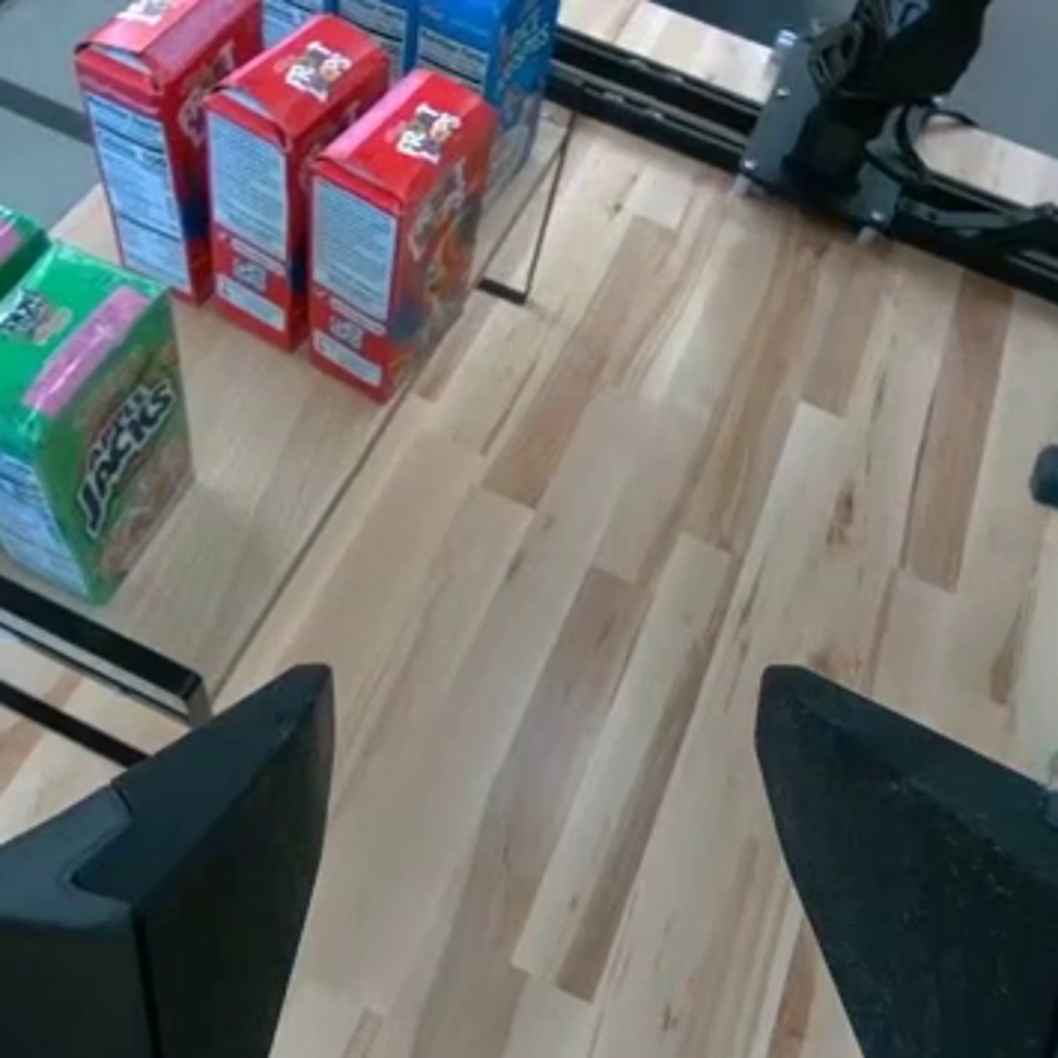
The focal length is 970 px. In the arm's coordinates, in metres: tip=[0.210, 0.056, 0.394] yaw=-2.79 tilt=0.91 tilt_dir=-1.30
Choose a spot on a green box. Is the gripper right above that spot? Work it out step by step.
Green box: pixel (58, 400)
Spot straight below the gripper: (404, 1038)
Gap right in the image ~ -0.122 m
Gap up in the image ~ 0.148 m
Image right, in the arm's axes = (cos(yaw), sin(yaw)) = (cos(-2.79), sin(-2.79)) = (-0.939, -0.344)
Image up, in the arm's axes = (-sin(yaw), cos(yaw)) = (0.344, -0.939)
Move = gap right * image right + gap up * image up = -0.122 * (-0.939, -0.344) + 0.148 * (0.344, -0.939) = (0.165, -0.097) m
Target = tip + move = (0.210, 0.056) + (0.165, -0.097) = (0.375, -0.041) m
Length of the move = sqrt(0.165**2 + (-0.097)**2) = 0.191 m
Lined up (within 0.02 m)? 0.191 >= 0.02, so no
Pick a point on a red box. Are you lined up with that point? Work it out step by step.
Red box: pixel (400, 168)
Spot straight below the gripper: (404, 1038)
Gap right in the image ~ -0.024 m
Gap up in the image ~ 0.260 m
Image right, in the arm's axes = (cos(yaw), sin(yaw)) = (cos(-2.79), sin(-2.79)) = (-0.939, -0.344)
Image up, in the arm's axes = (-sin(yaw), cos(yaw)) = (0.344, -0.939)
Move = gap right * image right + gap up * image up = -0.024 * (-0.939, -0.344) + 0.260 * (0.344, -0.939) = (0.112, -0.236) m
Target = tip + move = (0.210, 0.056) + (0.112, -0.236) = (0.322, -0.180) m
Length of the move = sqrt(0.112**2 + (-0.236)**2) = 0.261 m
Lined up (within 0.02 m)? 0.261 >= 0.02, so no
